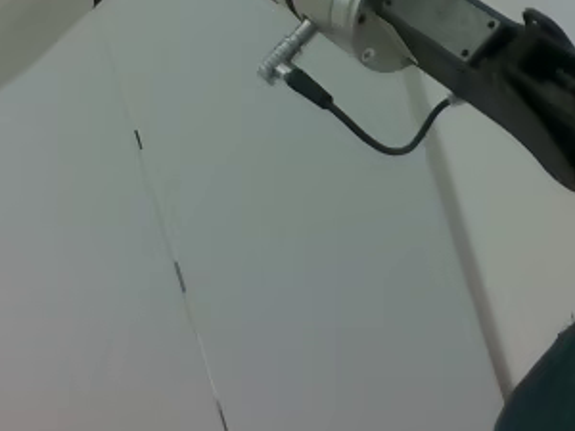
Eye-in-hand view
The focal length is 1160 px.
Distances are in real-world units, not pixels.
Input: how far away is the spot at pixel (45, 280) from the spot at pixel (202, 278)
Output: 0.21 metres
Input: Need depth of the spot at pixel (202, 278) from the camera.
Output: 1.63 metres
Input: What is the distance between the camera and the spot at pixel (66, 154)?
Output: 1.58 metres
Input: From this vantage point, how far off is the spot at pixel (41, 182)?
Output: 1.58 metres
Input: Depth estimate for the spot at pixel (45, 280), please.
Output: 1.60 metres
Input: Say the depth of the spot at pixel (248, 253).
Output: 1.63 metres
